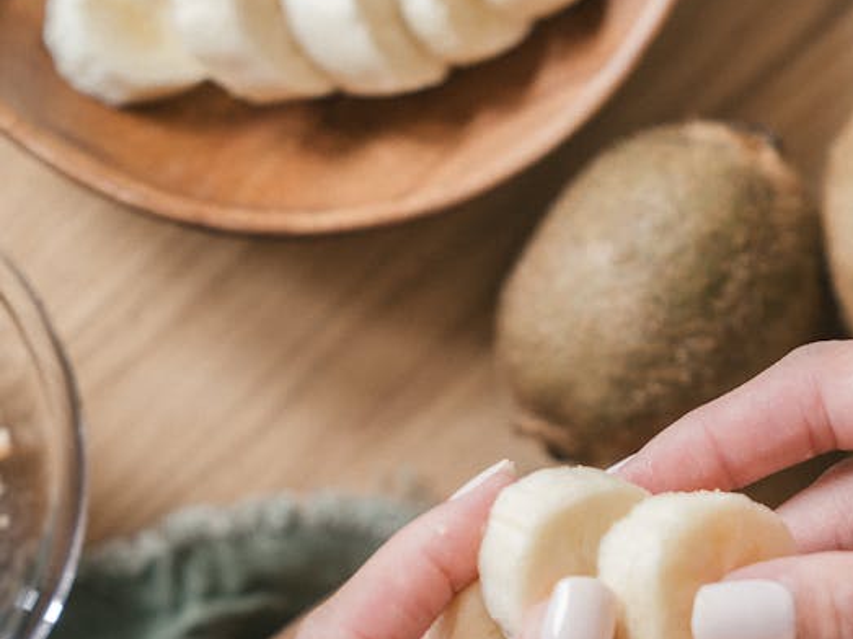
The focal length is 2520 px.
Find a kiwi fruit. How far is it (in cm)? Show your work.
Position in the image: (654, 289)
Endpoints: (519, 427), (780, 157)
Apparent size = sqrt((780 - 519)^2 + (427 - 157)^2) = 376 px
True size ≈ 6.7 cm
Distance = focal length * true size / apparent size = 2520 * 6.7 / 376 = 44.9 cm
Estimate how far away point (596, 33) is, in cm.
47.1
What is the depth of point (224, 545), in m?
0.48
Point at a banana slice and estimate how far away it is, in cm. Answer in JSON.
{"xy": [123, 4], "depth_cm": 45.7}
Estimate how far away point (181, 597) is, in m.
0.48
